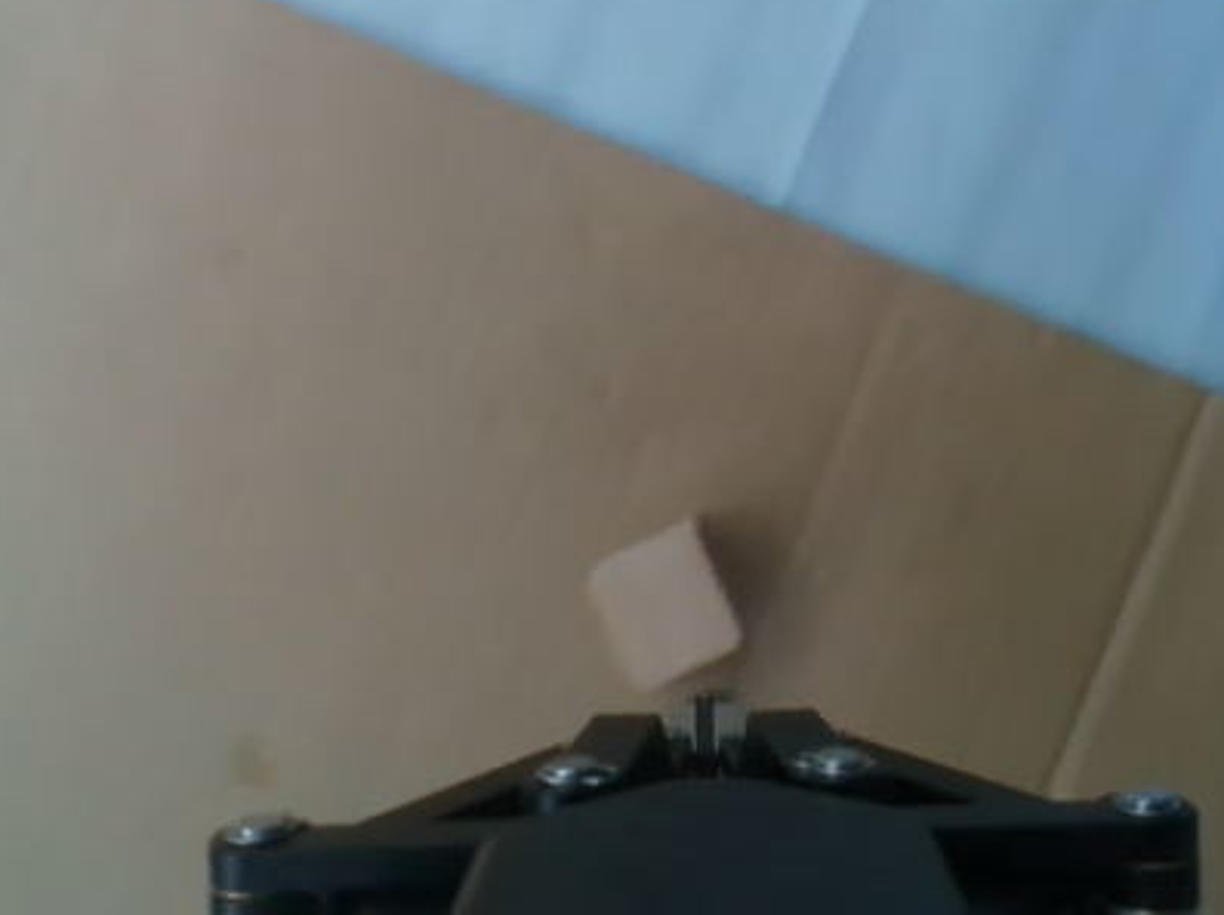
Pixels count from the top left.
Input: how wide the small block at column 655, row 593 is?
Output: about 30mm
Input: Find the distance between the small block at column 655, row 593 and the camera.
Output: about 337mm
